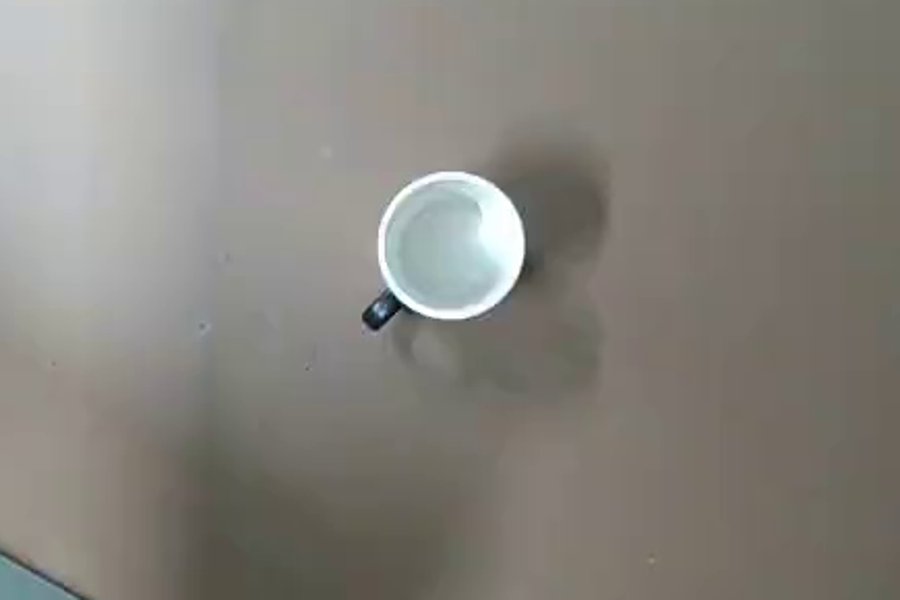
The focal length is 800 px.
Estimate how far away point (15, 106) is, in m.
0.59
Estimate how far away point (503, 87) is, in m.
0.60
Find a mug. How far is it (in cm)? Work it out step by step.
Position in the image: (452, 228)
Opposite edges: (379, 251), (524, 251)
Span in the image = 524 - 379 = 145 px
Physical span ≈ 9.7 cm
Depth = focal length × physical span / span in the image = 800 × 9.7 / 145 = 53.5 cm
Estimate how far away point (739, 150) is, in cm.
60.4
